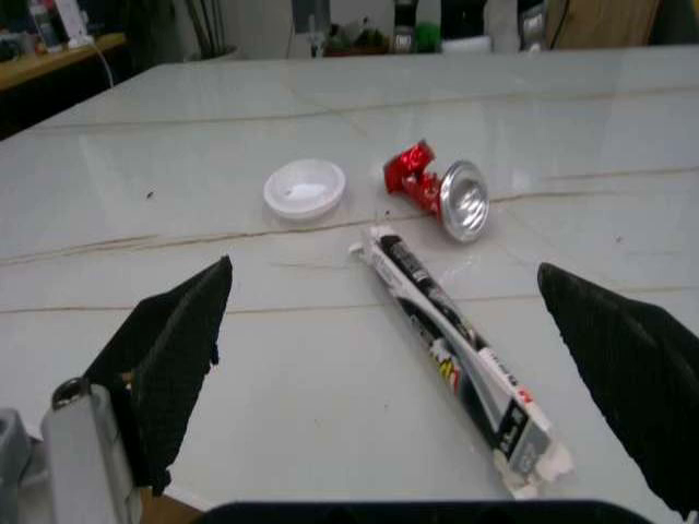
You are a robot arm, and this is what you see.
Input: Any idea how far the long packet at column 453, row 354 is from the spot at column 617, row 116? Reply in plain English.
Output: Measured in 3D, the distance from the long packet at column 453, row 354 to the spot at column 617, row 116 is 0.439 metres.
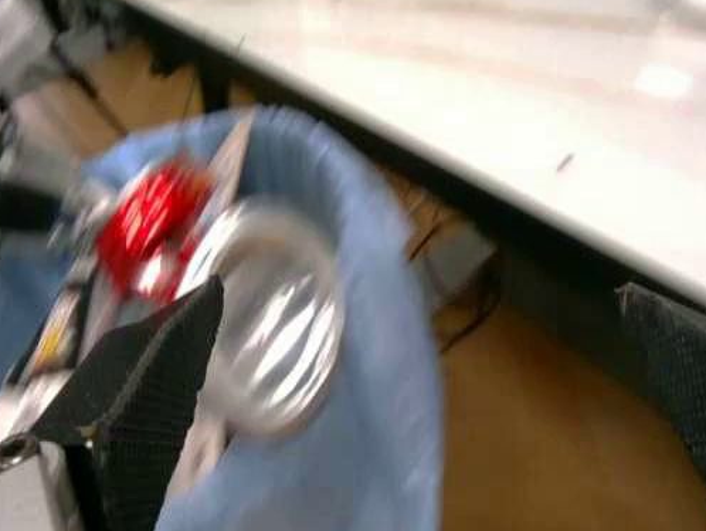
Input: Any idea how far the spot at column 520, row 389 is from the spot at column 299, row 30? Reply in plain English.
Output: Measured in 3D, the distance from the spot at column 520, row 389 to the spot at column 299, row 30 is 0.861 metres.
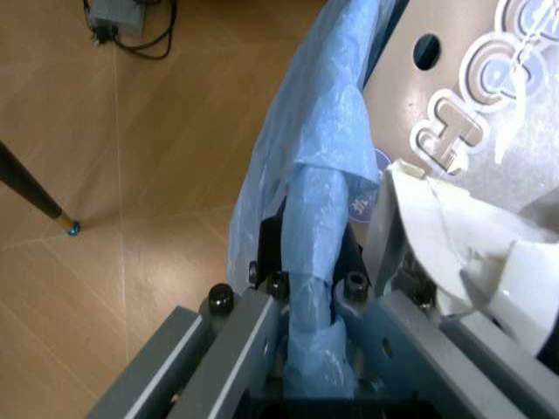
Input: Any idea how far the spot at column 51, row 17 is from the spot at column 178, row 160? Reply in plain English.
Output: Measured in 3D, the distance from the spot at column 51, row 17 to the spot at column 178, row 160 is 0.487 metres.
